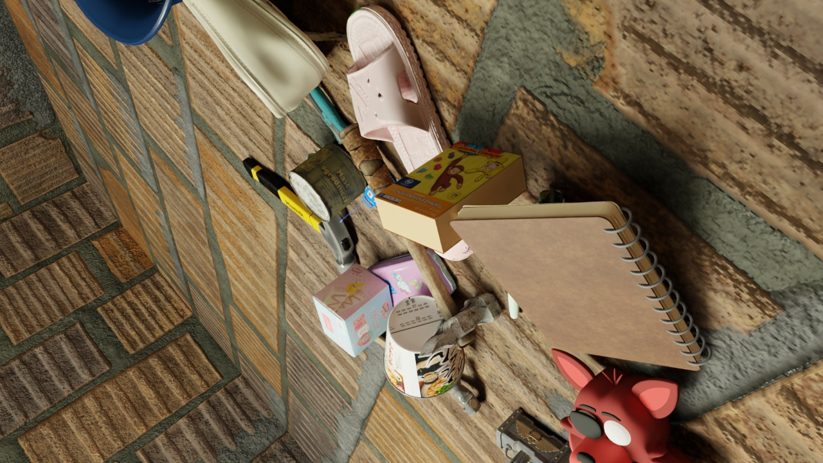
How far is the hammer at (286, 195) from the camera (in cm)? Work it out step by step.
Edge pixels: (248, 157), (350, 267)
True span across the line of sight ~ 26.6 cm
Span in the image = sqrt((350 - 248)**2 + (267 - 157)**2) = 150 px
Focal length ~ 590 px
Depth = focal length * true span / span in the image = 590 * 26.6 / 150 = 104.6 cm
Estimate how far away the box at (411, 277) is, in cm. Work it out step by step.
Edge pixels: (368, 268), (456, 288)
True span across the line of sight ~ 13.6 cm
Span in the image = sqrt((456 - 368)**2 + (288 - 268)**2) = 90 px
Depth = focal length * true span / span in the image = 590 * 13.6 / 90 = 89.2 cm
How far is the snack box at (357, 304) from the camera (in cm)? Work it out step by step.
Edge pixels: (325, 334), (386, 283)
True span across the line of sight ~ 12.6 cm
Span in the image = sqrt((386 - 325)**2 + (334 - 283)**2) = 80 px
Depth = focal length * true span / span in the image = 590 * 12.6 / 80 = 92.9 cm
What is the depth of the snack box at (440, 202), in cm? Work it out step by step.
Edge pixels: (395, 233), (515, 154)
True span across the line of sight ~ 14.6 cm
Span in the image = sqrt((515 - 395)**2 + (233 - 154)**2) = 144 px
Depth = focal length * true span / span in the image = 590 * 14.6 / 144 = 59.8 cm
